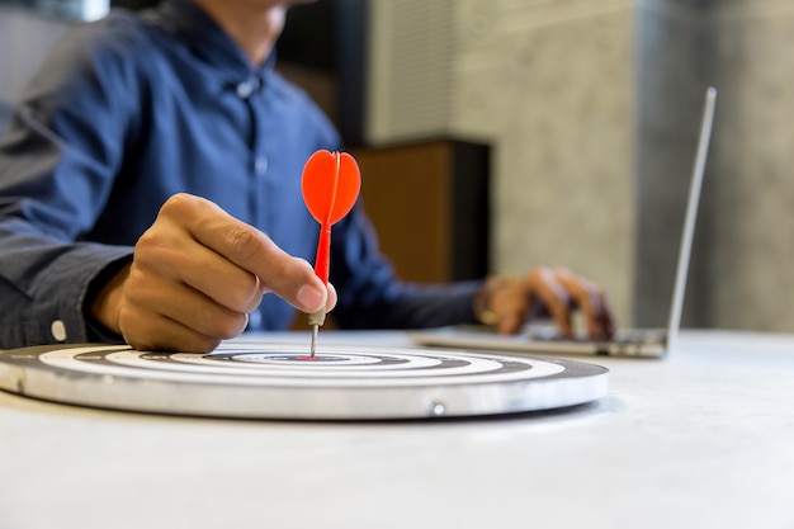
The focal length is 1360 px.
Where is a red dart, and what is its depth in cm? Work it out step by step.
Location: (329, 207)
Edges: (313, 354), (334, 154)
Size in the image = √((334 - 313)² + (354 - 154)²) = 201 px
Physical size ≈ 11.2 cm
Distance from the camera = focal length × physical size / size in the image = 1360 × 11.2 / 201 = 75.8 cm
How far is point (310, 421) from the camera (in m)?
0.613
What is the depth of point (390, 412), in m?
0.612
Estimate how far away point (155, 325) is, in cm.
77.4
